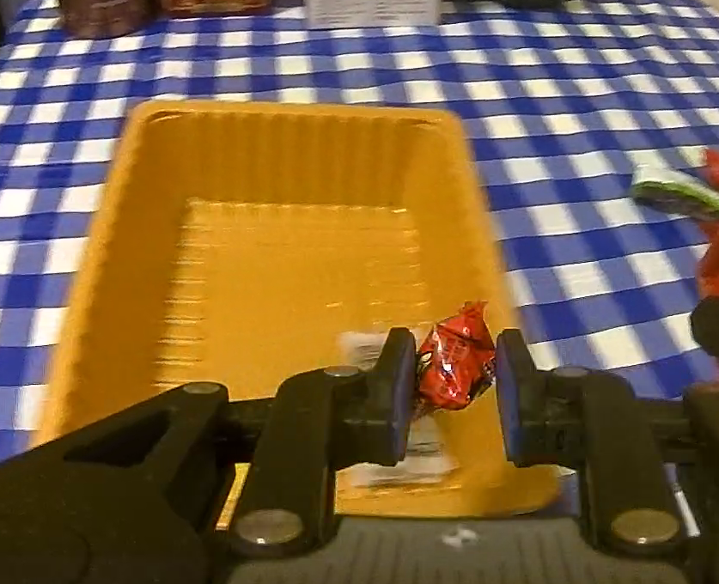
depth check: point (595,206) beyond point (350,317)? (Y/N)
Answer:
Y
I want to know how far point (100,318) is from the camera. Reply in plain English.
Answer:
Around 296 millimeters.
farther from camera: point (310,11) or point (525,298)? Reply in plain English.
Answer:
Point (310,11), by depth.
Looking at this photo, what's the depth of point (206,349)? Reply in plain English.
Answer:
I'd say 355 millimeters.
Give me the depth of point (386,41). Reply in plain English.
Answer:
About 582 millimeters.
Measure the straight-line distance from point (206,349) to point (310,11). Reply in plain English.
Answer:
Roughly 382 millimeters in a straight line.
